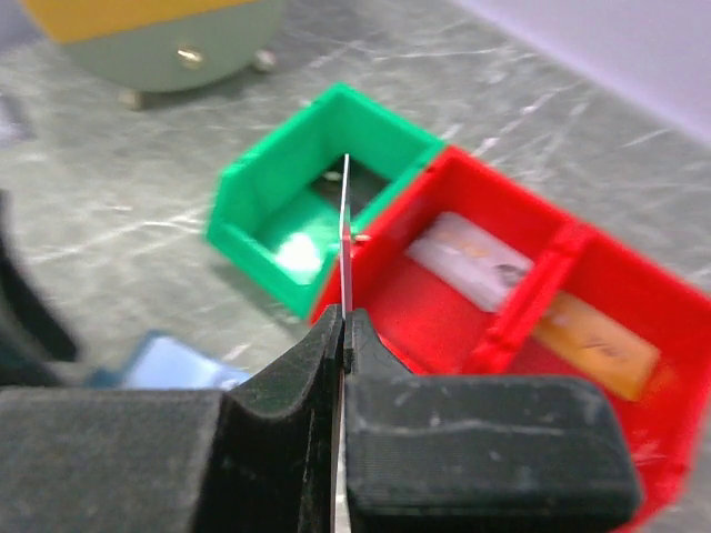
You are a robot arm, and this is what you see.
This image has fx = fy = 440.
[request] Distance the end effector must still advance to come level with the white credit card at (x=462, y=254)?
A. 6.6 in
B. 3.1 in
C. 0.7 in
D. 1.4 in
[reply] A.
